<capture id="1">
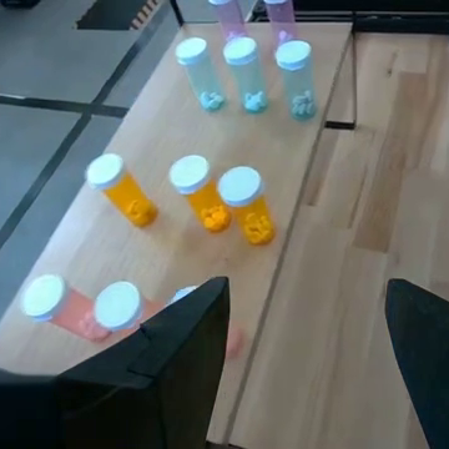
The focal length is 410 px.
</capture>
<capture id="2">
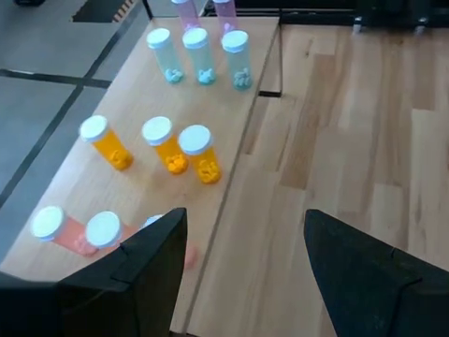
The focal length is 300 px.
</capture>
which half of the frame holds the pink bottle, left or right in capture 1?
left
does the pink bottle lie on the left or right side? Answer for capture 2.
left
